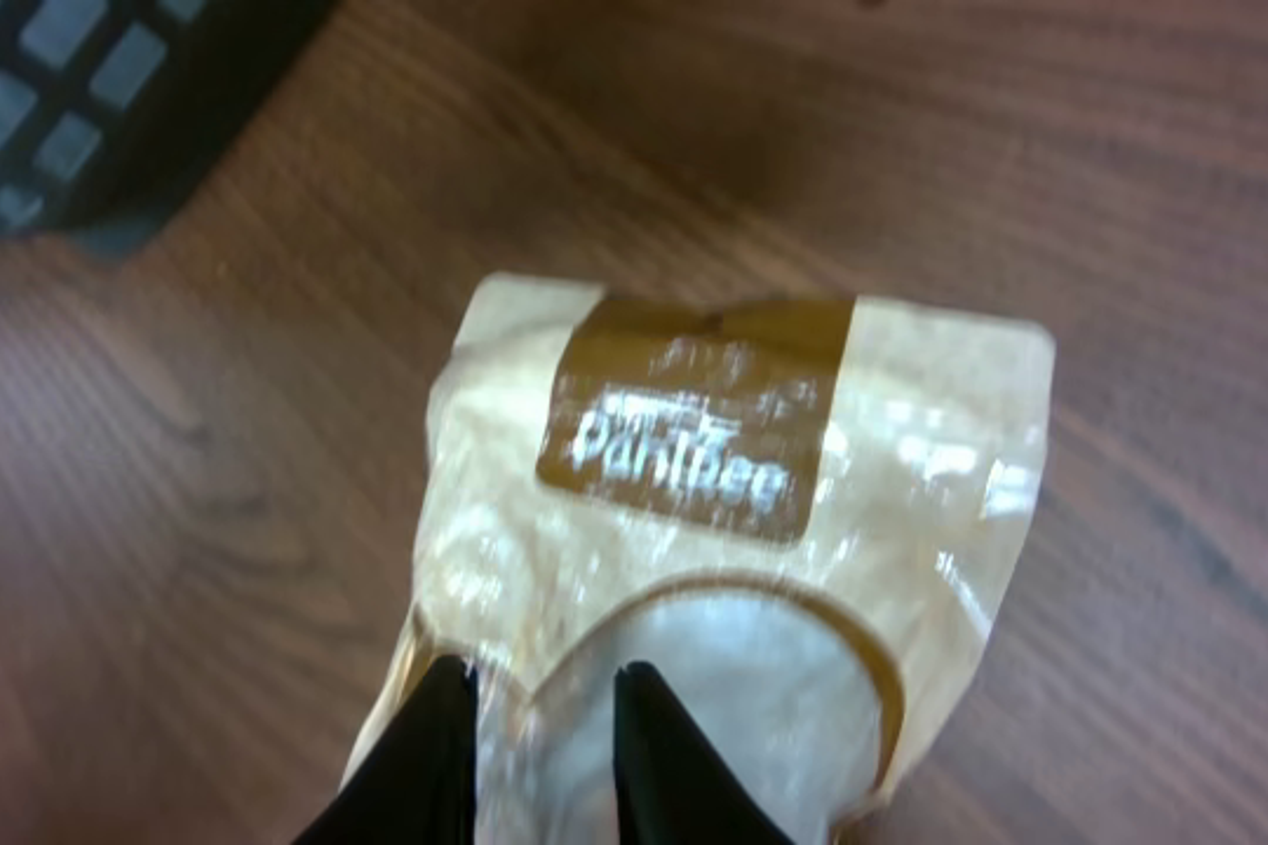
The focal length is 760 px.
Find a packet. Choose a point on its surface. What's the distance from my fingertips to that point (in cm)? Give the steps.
Where the fingertips would meet: at (564, 698), depth ≈ 9.5 cm
Packet: at (731, 491), depth ≈ 18.6 cm
Ahead = object depth - fingertip depth = 18.6 - 9.5 = 9.1 cm
Right of the fingertips ≈ 4.1 cm
Down from the fingertips ≈ -1.7 cm
Total distance = √(ahead² + right² + down²) = √(9.1² + 4.1² + (-1.7)²) = 10.1 cm
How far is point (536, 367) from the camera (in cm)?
21.0
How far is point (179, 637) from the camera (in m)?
0.255
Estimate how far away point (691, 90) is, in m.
0.231
